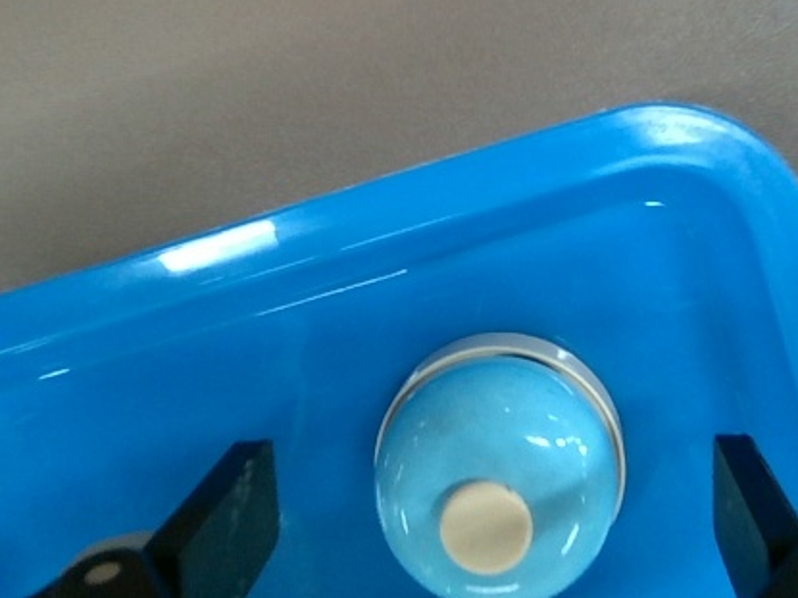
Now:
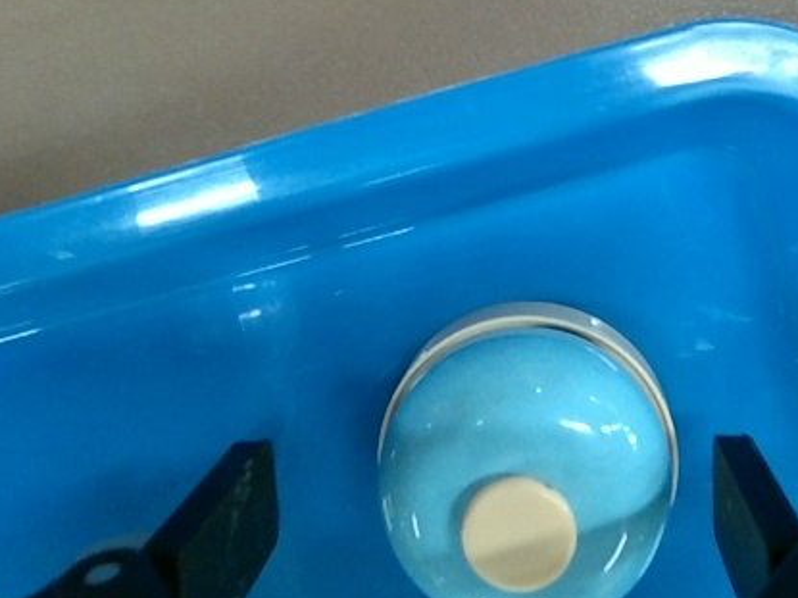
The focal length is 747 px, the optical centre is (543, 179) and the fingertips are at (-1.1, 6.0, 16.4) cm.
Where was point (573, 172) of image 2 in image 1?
[535, 222]
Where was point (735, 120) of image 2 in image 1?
[665, 181]
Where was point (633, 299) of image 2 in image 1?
[588, 327]
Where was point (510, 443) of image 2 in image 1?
[480, 453]
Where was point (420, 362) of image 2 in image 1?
[410, 385]
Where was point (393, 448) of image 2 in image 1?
[386, 458]
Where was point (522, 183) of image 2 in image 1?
[493, 233]
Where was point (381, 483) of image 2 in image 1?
[377, 485]
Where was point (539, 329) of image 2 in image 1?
[506, 358]
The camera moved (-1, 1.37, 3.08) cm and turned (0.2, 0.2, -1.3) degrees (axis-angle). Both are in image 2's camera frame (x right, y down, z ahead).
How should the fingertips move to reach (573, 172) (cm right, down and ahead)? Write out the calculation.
Match in image 1: (535, 222)
Lens distortion: small
Without the rotation = (535, 222) rotated by (-0.2, -0.2, 1.3) degrees = (531, 224)
Parallax in y = 224 − 172 = 52 px
Pixels from centre = 224 − 179 = 45 px
Depth = (focal length × move down − pixels from centre × move ahead) ÷ parallax = (747 × 1.37 − 45 × 3.08) ÷ 52 = (1023.39 − 138.6) ÷ 52 = 884.79 ÷ 52 = 17.0 cm
Right of the camera = (x − centre x) × depth ÷ focal length = (573 − 543) × 17.0 ÷ 747 = 0.7 cm
Down from the camera = (y − centre y) × depth ÷ focal length = (172 − 179) × 17.0 ÷ 747 = -0.2 cm
Offset = (right, down, depth) − fingertips = (0.7, -0.2, 17.0) − (-1.1, 6.0, 16.4) = (1.8, -6.2, 0.6) cm
Between the fingers? no
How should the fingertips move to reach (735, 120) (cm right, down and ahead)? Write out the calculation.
Match in image 1: (665, 181)
Lens distortion: small
Without the rotation = (665, 181) rotated by (-0.2, -0.2, 1.3) degrees = (662, 186)
Parallax in x = 662 − 735 = -73 px
Pixels from centre = 662 − 543 = 119 px
Depth = (focal length × move right − pixels from centre × move ahead) ÷ parallax = (747 × (-1) − 119 × 3.08) ÷ (-73) = (-747 − 366.52) ÷ (-73) = -1113.52 ÷ (-73) = 15.3 cm
Right of the camera = (x − centre x) × depth ÷ focal length = (735 − 543) × 15.3 ÷ 747 = 3.9 cm
Down from the camera = (y − centre y) × depth ÷ focal length = (120 − 179) × 15.3 ÷ 747 = -1.2 cm
Offset = (right, down, depth) − fingertips = (3.9, -1.2, 15.3) − (-1.1, 6.0, 16.4) = (5.0, -7.2, -1.1) cm
Between the fingers? no
